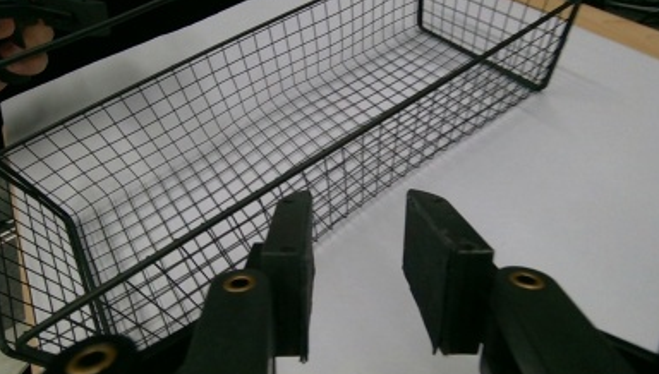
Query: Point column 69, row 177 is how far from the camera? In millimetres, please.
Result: 310 mm
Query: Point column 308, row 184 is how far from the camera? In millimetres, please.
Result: 278 mm
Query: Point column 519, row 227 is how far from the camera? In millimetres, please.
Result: 238 mm
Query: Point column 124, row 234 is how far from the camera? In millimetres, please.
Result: 268 mm
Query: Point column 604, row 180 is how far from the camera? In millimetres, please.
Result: 252 mm
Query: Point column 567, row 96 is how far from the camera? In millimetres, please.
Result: 305 mm
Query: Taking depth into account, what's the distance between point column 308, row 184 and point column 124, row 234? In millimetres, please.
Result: 139 mm
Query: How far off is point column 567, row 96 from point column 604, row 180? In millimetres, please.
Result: 88 mm
